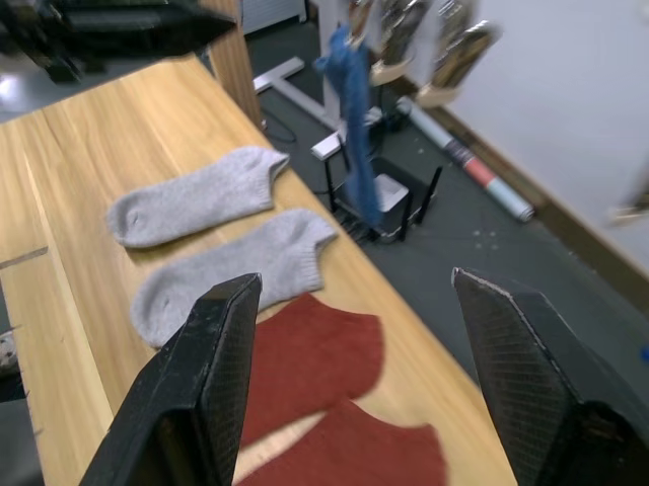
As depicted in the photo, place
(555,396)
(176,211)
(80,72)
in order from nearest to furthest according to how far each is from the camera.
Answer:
(555,396)
(80,72)
(176,211)

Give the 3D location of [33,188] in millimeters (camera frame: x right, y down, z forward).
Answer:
(-319, -58, 425)

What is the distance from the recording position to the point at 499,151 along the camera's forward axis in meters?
1.22

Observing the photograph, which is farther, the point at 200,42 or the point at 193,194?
the point at 193,194

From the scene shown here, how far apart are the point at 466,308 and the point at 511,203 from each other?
46.96 inches

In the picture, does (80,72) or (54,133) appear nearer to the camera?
(80,72)

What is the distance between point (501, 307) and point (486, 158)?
4.210 feet

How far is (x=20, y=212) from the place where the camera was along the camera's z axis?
1.336 feet

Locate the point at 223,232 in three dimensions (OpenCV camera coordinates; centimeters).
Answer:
(-10.0, -0.9, 38.4)

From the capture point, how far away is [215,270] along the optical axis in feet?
1.16

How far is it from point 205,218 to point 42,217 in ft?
0.58

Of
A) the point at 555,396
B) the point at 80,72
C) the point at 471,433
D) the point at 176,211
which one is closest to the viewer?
the point at 555,396

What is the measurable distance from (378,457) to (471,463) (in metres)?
0.07

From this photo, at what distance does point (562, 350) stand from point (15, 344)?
1.339 feet

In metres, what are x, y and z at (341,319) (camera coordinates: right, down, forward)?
(0.012, 0.065, 0.332)

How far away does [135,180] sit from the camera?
426 mm

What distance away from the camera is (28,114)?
50.5 centimetres

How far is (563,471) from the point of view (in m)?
0.06

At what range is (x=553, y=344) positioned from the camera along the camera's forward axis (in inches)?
2.62

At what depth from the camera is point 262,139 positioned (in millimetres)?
452

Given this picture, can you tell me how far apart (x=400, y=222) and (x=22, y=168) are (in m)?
0.89

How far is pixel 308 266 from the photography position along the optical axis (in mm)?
353

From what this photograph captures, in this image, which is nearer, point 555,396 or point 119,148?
point 555,396
